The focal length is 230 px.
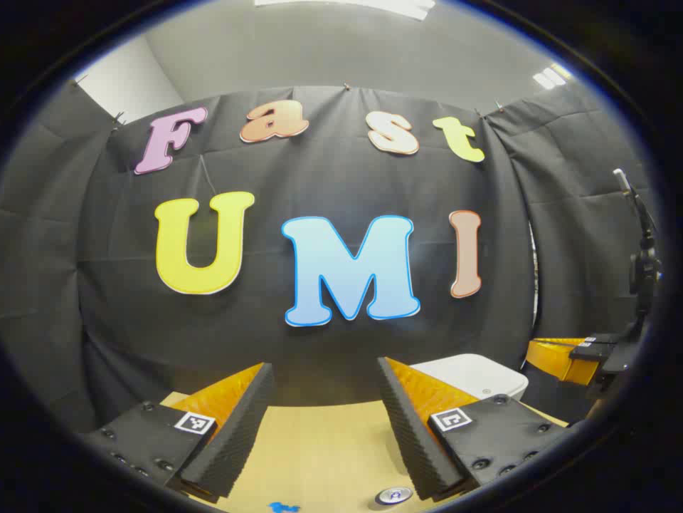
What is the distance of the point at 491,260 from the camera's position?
0.676m

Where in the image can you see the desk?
(323, 442)

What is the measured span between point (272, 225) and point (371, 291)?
0.338m

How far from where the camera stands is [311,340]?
57.9 centimetres

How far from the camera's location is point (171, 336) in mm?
516

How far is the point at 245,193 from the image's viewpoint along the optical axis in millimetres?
580

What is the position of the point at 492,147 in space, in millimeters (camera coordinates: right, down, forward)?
(690, -555, 741)

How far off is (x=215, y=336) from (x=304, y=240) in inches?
15.95

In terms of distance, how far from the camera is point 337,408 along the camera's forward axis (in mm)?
601

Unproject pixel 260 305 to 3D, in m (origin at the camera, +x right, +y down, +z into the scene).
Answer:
(-0.216, 0.148, 0.567)

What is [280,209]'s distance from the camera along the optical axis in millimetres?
598

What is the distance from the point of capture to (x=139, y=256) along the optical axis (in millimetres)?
514

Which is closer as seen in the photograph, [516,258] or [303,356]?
[303,356]

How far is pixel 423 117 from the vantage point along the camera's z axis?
2.298 feet

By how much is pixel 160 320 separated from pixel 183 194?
45.5 centimetres

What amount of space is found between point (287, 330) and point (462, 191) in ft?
2.472

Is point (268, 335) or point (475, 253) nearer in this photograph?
point (268, 335)
